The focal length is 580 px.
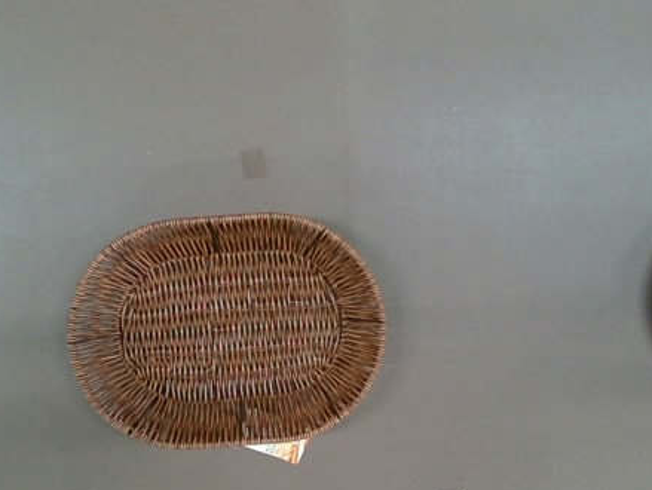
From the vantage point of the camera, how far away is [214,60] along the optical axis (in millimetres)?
565

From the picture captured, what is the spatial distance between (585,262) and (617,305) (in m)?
0.058

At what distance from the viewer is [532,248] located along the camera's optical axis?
59.4 centimetres

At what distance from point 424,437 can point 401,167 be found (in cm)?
28.1

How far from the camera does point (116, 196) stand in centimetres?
56.4

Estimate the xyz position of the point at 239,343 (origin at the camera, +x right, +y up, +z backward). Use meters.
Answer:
(-0.087, -0.099, -0.569)

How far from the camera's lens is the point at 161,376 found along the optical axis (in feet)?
1.855

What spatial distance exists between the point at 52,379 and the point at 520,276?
0.489 meters

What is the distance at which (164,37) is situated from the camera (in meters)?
0.561

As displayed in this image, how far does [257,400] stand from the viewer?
0.568m

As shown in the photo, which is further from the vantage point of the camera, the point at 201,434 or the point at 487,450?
the point at 487,450

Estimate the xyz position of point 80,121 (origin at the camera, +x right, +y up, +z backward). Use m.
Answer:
(-0.237, 0.119, -0.559)

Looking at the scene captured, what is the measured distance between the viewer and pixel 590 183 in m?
0.594

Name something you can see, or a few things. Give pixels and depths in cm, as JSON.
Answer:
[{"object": "basket", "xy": [227, 330], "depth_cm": 56.9}]

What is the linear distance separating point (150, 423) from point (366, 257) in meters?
0.268

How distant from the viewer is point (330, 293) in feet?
1.877
